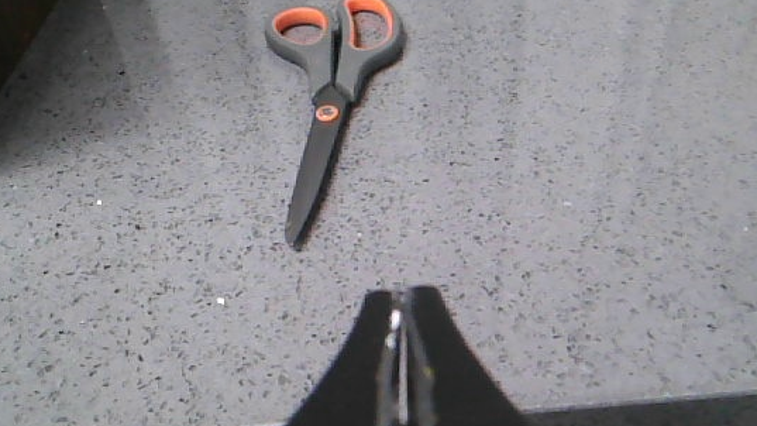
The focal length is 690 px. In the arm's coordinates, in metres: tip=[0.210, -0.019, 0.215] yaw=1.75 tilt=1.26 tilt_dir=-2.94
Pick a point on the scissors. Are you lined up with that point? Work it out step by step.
Scissors: pixel (326, 95)
Where the gripper would land if it went straight down: below the image
Error right in the image ≈ -0.042 m
Error up in the image ≈ 0.219 m
Image right, in the arm's axes = (cos(yaw), sin(yaw)) = (cos(1.75), sin(1.75)) = (-0.178, 0.984)
Image up, in the arm's axes = (-sin(yaw), cos(yaw)) = (-0.984, -0.178)
Move = error right · image right + error up · image up = -0.042 · (-0.178, 0.984) + 0.219 · (-0.984, -0.178) = (-0.208, -0.080) m
New position = tip + move = (0.210, -0.019) + (-0.208, -0.080) = (0.002, -0.099) m
Length of the move = √((-0.208)² + (-0.080)²) = 0.223 m
Lined up (within 0.02 m)? 0.223 ≥ 0.02, so no
